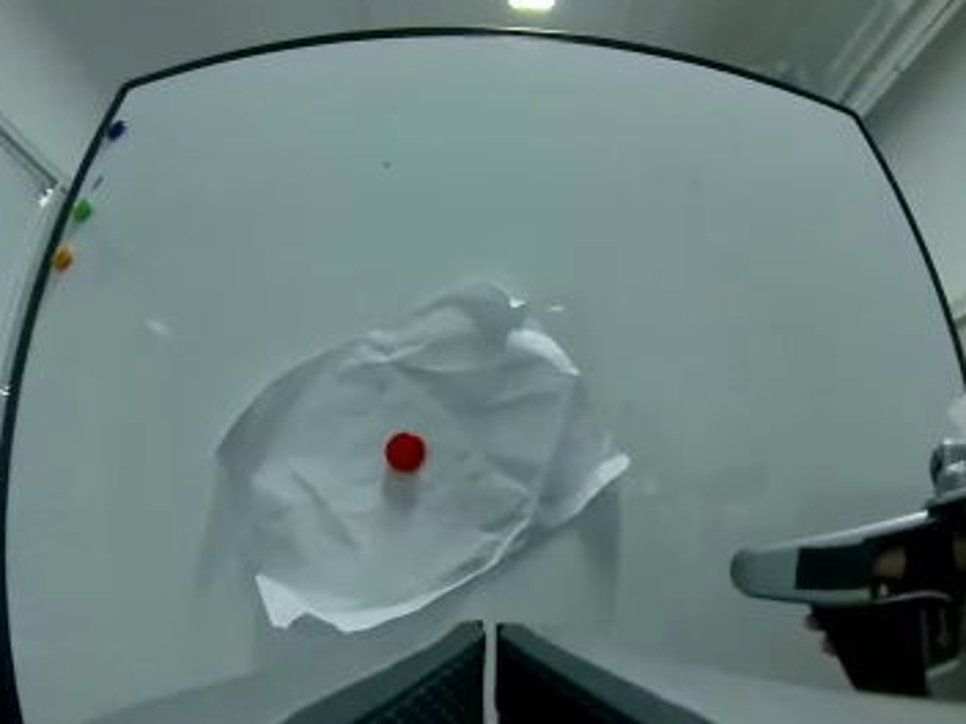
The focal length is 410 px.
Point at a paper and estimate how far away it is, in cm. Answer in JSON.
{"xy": [355, 541], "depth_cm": 29.5}
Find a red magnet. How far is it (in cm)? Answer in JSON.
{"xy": [404, 448], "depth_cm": 31.0}
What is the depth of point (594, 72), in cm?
43.0
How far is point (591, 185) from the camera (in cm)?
38.4
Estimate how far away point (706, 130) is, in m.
0.423
